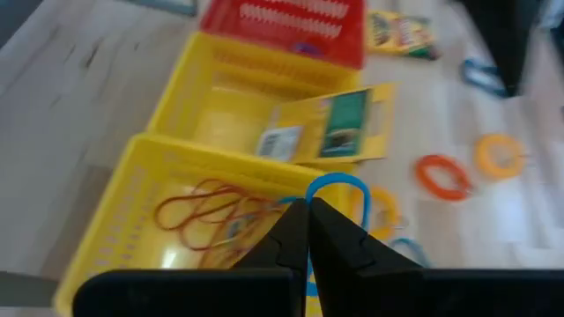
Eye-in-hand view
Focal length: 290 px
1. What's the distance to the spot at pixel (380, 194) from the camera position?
About 264 millimetres.
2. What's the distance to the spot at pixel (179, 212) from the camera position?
About 230 millimetres.
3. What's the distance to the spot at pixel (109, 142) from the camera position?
About 252 millimetres.
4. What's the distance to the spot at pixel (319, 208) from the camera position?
About 95 millimetres.
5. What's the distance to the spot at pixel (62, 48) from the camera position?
About 288 millimetres.
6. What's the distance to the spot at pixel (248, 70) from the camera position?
About 271 millimetres.
